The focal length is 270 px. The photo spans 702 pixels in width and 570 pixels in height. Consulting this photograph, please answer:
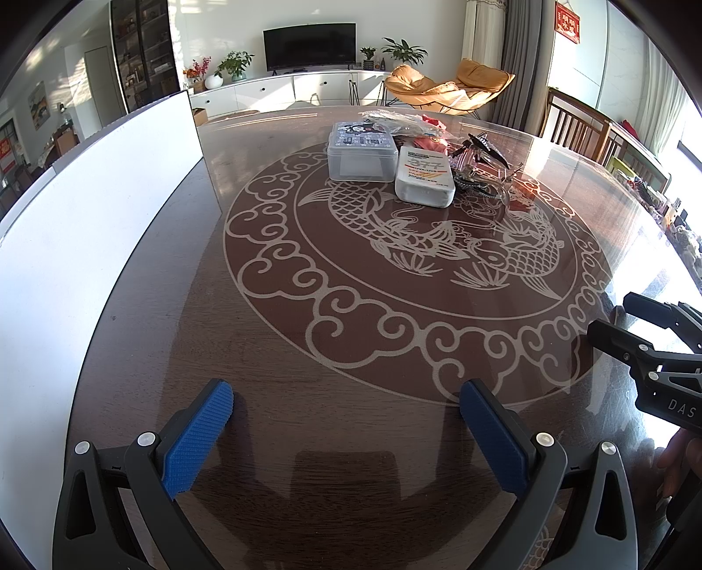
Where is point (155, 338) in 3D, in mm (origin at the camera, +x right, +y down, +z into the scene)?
(-111, 20, 130)

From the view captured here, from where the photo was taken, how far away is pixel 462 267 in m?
0.16

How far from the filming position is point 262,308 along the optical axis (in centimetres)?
14.2

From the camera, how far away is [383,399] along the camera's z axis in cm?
11.3

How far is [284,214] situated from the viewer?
0.19m

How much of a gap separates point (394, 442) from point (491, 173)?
291 mm

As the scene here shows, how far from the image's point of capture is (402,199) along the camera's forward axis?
200mm

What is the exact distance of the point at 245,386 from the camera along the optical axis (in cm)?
11.7

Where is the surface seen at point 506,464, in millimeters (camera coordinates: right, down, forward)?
(51, 50, 63)

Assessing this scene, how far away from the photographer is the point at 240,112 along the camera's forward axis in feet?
6.76

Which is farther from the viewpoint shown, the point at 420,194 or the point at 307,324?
the point at 420,194

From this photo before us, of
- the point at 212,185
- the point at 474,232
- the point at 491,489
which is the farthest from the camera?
the point at 212,185

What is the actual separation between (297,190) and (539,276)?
0.667ft

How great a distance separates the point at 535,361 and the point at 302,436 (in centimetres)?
12.7

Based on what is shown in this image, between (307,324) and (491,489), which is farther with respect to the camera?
(307,324)

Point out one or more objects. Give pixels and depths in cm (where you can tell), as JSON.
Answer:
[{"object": "white bottle", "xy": [424, 176], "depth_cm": 20.0}, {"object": "tall white board", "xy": [88, 219]}, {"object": "clear lidded plastic container", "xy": [360, 151]}]

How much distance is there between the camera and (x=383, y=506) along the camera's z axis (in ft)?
0.28

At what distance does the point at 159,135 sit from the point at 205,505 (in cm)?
30.1
